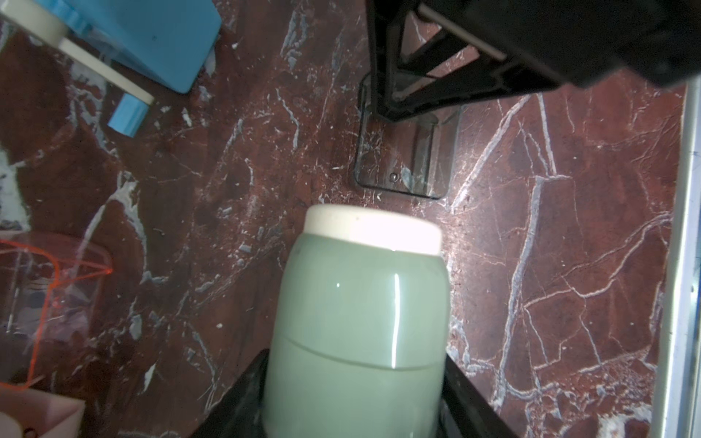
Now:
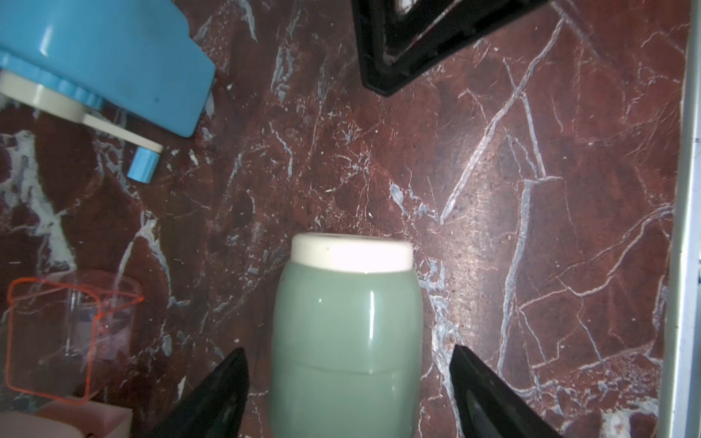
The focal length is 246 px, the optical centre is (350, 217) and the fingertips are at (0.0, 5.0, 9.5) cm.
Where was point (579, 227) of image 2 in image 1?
[585, 228]
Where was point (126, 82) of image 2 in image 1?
[121, 8]
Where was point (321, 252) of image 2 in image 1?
[347, 222]
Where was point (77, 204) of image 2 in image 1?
[39, 155]
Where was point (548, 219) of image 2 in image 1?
[557, 217]
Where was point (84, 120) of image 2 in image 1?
[62, 45]
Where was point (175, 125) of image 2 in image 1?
[170, 76]
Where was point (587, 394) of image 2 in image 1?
[586, 398]
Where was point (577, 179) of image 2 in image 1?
[585, 180]
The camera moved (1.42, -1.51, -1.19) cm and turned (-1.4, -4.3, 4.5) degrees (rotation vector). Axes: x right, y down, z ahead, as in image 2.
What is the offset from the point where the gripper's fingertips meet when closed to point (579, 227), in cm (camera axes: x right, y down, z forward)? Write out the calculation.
In image 1: (585, 228)
Lens distortion: small
Corrected for the turn = (585, 228) rotated by (1.4, 4.3, -4.5) degrees = (623, 202)
Shift in x = 623 − 579 = 44 px
Pixels from centre = 623 − 350 = 273 px
Depth = (focal length × move right − pixels from centre × move ahead) / shift = (246 × 1.42 − 273 × (-1.19)) / 44 = (349.32 − (-324.87)) / 44 = 674.19 / 44 = 15.3 cm
Right of the camera = (x − centre x) × depth / focal length = (579 − 350) × 15.3 / 246 = 14.2 cm
Down from the camera = (y − centre y) × depth / focal length = (227 − 217) × 15.3 / 246 = 0.6 cm
Offset = (right, down, depth) − fingertips = (14.2, 0.6, 15.3) − (0.0, 5.0, 9.5) = (14.2, -4.4, 5.8) cm
Would closing now pinch that exact spot? no
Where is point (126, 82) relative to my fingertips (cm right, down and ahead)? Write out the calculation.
In image 1: (121, 8)
Lens distortion: small
Corrected for the turn = (121, 8) rotated by (1.4, 4.3, -4.5) degrees = (135, 29)
Shift in y = 29 − 82 = -53 px
Pixels from centre = 29 − 217 = -188 px
Depth = (focal length × move down − pixels from centre × move ahead) / shift = (246 × (-1.51) − (-188) × (-1.19)) / (-53) = (-371.46 − 223.72) / (-53) = -595.18 / (-53) = 11.2 cm
Right of the camera ≈ -10.2 cm
Down from the camera ≈ -5.8 cm
Offset = (right, down, depth) − fingertips = (-10.2, -5.8, 11.2) − (0.0, 5.0, 9.5) = (-10.2, -10.8, 1.7) cm
Would closing now pinch that exact spot? no
